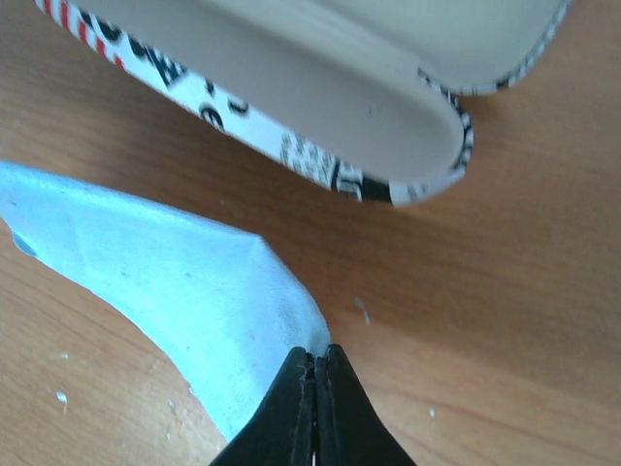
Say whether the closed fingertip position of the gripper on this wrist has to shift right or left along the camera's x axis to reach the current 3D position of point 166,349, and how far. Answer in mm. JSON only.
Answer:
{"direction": "left", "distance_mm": 59}

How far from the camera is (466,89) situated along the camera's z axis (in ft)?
0.40

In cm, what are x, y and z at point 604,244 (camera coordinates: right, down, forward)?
(9.3, 0.4, 11.8)

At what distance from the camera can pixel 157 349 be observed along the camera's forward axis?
15.7cm

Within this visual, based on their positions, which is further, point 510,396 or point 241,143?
point 241,143

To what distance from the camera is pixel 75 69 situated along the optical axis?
0.570ft

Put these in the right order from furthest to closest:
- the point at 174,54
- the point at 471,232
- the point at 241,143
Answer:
1. the point at 241,143
2. the point at 471,232
3. the point at 174,54

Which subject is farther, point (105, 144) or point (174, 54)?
point (105, 144)

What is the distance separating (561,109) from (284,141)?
94mm

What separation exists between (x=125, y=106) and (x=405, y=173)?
0.434 ft

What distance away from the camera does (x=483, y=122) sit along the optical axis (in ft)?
0.42

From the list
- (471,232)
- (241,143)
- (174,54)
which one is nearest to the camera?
(174,54)

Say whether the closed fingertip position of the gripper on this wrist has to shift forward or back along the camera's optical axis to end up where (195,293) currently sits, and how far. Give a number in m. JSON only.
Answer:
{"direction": "forward", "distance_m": 0.031}

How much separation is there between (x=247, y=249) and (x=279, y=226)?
0.03 meters

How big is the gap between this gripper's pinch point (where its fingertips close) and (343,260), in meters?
0.05

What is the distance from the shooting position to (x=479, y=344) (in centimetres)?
12.6

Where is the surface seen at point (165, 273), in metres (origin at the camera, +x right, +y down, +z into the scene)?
(-0.049, 0.014, 0.128)

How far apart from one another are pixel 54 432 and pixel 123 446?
0.120ft

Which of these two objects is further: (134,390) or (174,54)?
(134,390)

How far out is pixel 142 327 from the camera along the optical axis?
153 mm

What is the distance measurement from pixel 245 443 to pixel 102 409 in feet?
0.47

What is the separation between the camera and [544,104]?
4.89 inches

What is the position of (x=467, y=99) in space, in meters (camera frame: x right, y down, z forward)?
(0.054, -0.045, 0.130)

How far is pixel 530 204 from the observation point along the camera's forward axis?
124 mm

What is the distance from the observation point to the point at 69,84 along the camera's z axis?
174 mm

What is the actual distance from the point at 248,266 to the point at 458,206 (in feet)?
0.24

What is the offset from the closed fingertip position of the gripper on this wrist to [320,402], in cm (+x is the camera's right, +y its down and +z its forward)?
(0.0, -0.2, -2.8)
